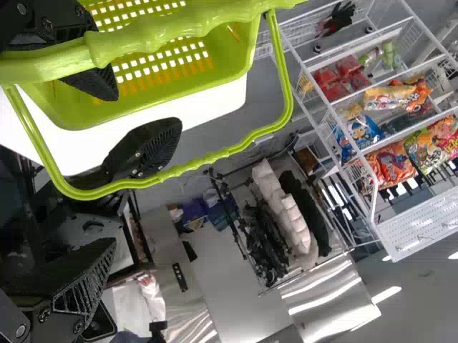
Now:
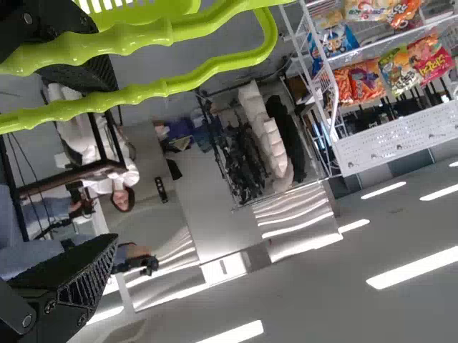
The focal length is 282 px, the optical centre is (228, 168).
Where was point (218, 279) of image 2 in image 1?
out of view
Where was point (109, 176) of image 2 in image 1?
[139, 278]
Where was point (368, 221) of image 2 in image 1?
[399, 288]
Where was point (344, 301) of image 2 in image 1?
out of view
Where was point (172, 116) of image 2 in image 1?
[186, 198]
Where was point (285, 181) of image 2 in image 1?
[311, 258]
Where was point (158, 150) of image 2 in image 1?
[173, 234]
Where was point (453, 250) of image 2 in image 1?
out of view
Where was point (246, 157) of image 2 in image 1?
[267, 236]
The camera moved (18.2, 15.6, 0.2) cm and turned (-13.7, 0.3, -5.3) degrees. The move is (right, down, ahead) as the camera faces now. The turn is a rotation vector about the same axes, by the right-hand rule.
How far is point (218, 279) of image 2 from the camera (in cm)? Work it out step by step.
In image 1: out of view, so can't triangulate
Depth by eye ≈ 373.9 cm
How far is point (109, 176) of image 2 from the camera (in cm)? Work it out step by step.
In image 1: (139, 278)
Lens distortion: small
With the camera's turn undone = (139, 278) rotated by (13.7, -0.3, 5.3) degrees = (136, 198)
Shift in x = 136 - 109 = 27 px
Pixels from centre = 136 - 228 = -92 px
Depth = (focal length * move right - pixels from centre * move ahead) / shift = (282 * 18.2 - (-92) * 0.2) / 27 = (5132.4 - (-18.4)) / 27 = 5150.8 / 27 = 190.8 cm
